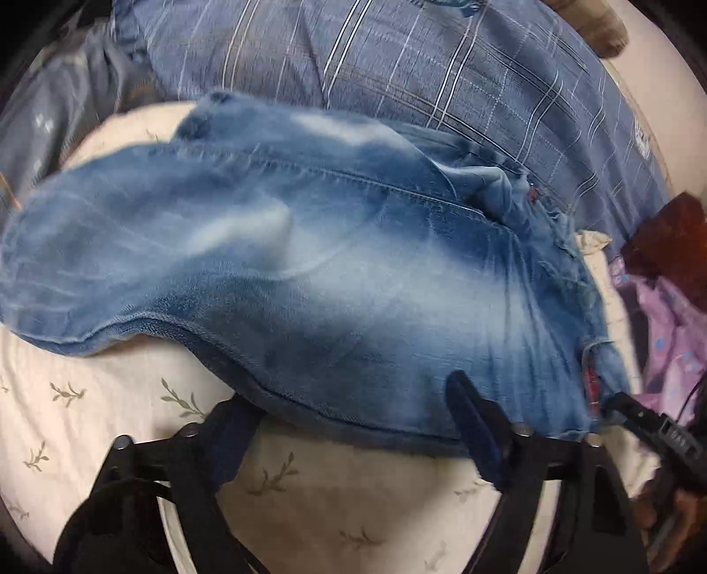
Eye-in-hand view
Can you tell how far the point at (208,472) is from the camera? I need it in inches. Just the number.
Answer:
2.1
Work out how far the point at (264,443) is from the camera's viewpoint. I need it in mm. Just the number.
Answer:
136
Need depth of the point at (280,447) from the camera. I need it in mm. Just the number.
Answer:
138
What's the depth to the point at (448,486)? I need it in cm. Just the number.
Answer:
15.9
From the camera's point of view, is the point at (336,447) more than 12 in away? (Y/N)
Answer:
N
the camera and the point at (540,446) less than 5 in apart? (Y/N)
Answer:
Y
